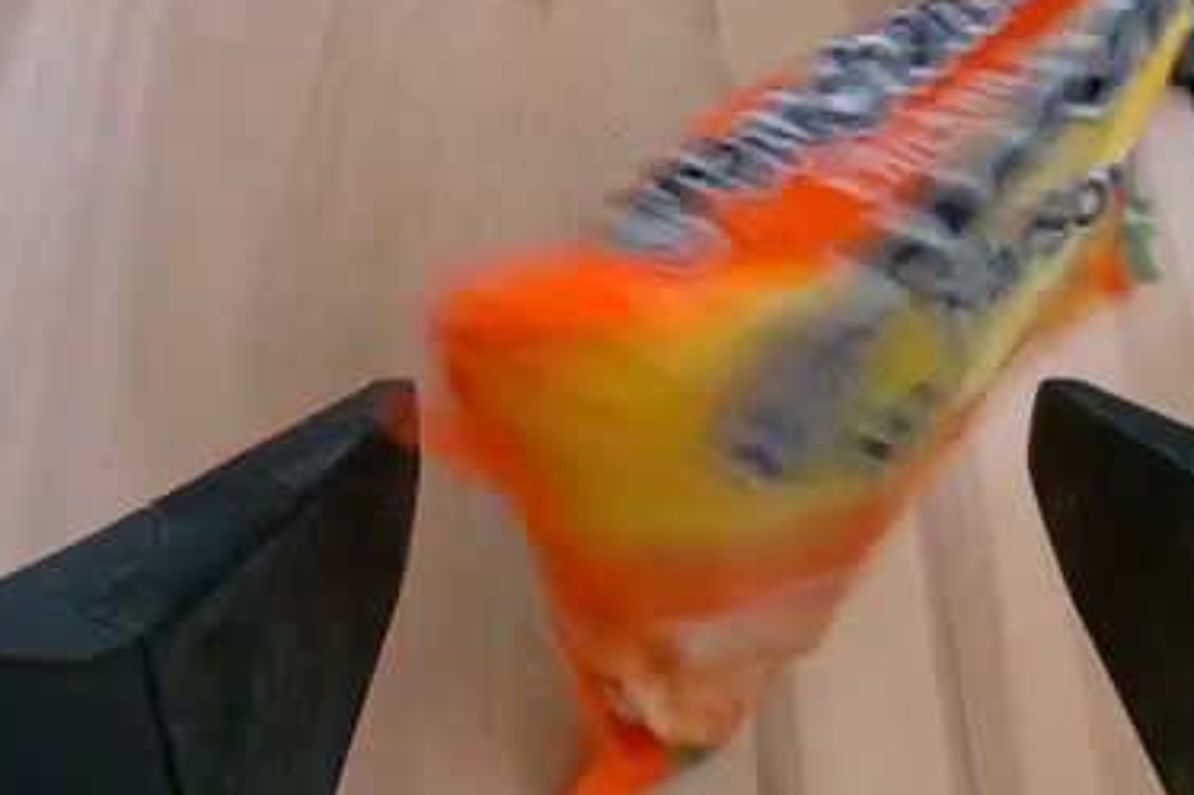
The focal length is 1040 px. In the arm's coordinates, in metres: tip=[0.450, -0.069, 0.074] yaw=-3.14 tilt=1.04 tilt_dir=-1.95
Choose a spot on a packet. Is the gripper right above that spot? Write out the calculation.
Packet: at (726, 365)
Going straight down, the gripper lands at: (733, 443)
Offset right in the picture ≈ -0.014 m
Offset up in the picture ≈ -0.003 m
Picture right, in the arm's axes = (cos(yaw), sin(yaw)) = (cos(-3.14), sin(-3.14)) = (-1.000, -0.002)
Picture up, in the arm's axes = (-sin(yaw), cos(yaw)) = (0.002, -1.000)
Move = offset right · picture right + offset up · picture up = -0.014 · (-1.000, -0.002) + (-0.003) · (0.002, -1.000) = (0.014, 0.003) m
New position = tip + move = (0.450, -0.069) + (0.014, 0.003) = (0.464, -0.066) m
Length of the move = √(0.014² + 0.003²) = 0.014 m
Lined up (within 0.02 m)? 0.014 < 0.02, so yes
